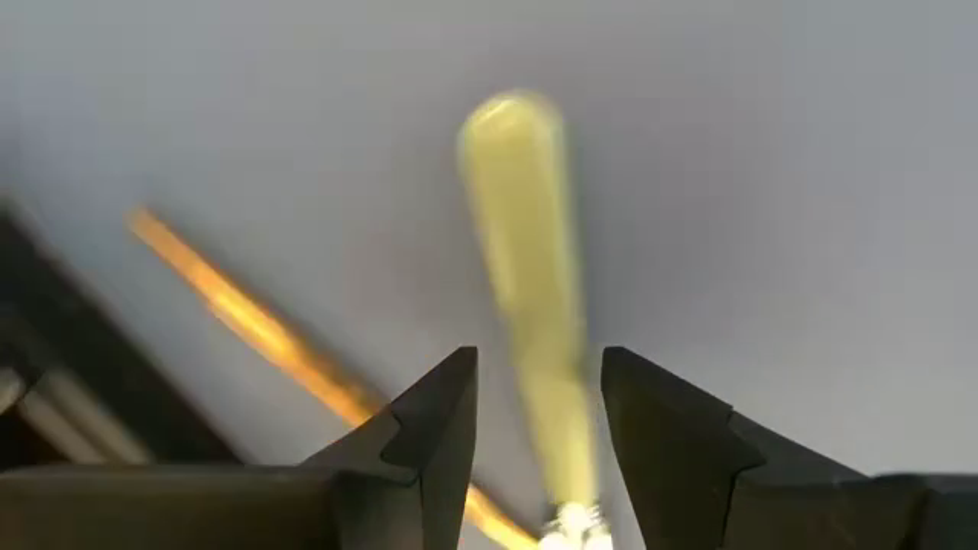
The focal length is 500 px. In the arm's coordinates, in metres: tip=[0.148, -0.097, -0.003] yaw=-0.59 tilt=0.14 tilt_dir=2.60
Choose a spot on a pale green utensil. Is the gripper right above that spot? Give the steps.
Pale green utensil: at (527, 260)
Going straight down, the gripper lands at: (541, 345)
Error right in the picture ≈ -0.004 m
Error up in the picture ≈ 0.022 m
Picture right, in the arm's axes = (cos(yaw), sin(yaw)) = (cos(-0.59), sin(-0.59)) = (0.831, -0.556)
Picture up, in the arm's axes = (-sin(yaw), cos(yaw)) = (0.556, 0.831)
Move = error right · picture right + error up · picture up = -0.004 · (0.831, -0.556) + 0.022 · (0.556, 0.831) = (0.009, 0.021) m
Target = tip + move = (0.148, -0.097) + (0.009, 0.021) = (0.157, -0.076) m
Distance to move = √(0.009² + 0.021²) = 0.023 m
Lined up (within 0.02 m)? 0.023 ≥ 0.02, so no
